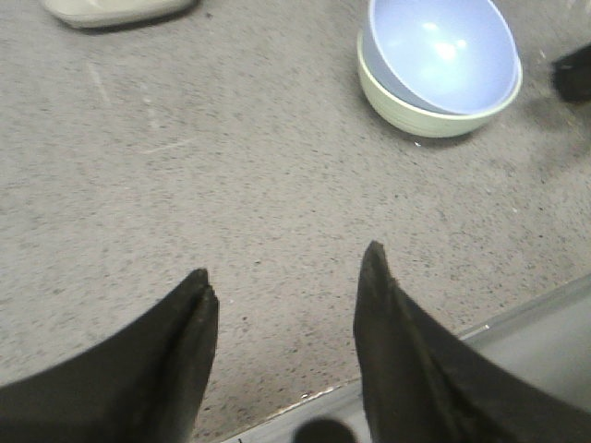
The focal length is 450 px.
### is the camera less than 60 centimetres away from the spot at pixel <284, 275>
(a) Yes
(b) No
(a) Yes

### Find the depth of the spot at pixel <13, 231>.
(a) 32.7 centimetres
(b) 18.2 centimetres
(c) 10.1 centimetres
(d) 58.7 centimetres
(a) 32.7 centimetres

### Compare the spot at pixel <424, 85> with the spot at pixel <536, 405>: which one is closer to the camera?
(a) the spot at pixel <536, 405>
(b) the spot at pixel <424, 85>
(a) the spot at pixel <536, 405>

### Guess how far the spot at pixel <461, 86> is from the lens.
(a) 18.7 centimetres
(b) 82.8 centimetres
(c) 39.4 centimetres
(d) 174.1 centimetres
(c) 39.4 centimetres

### Quick one: depth of the spot at pixel <58, 260>?
(a) 31.8 centimetres
(b) 72.5 centimetres
(c) 109.4 centimetres
(d) 48.0 centimetres
(a) 31.8 centimetres

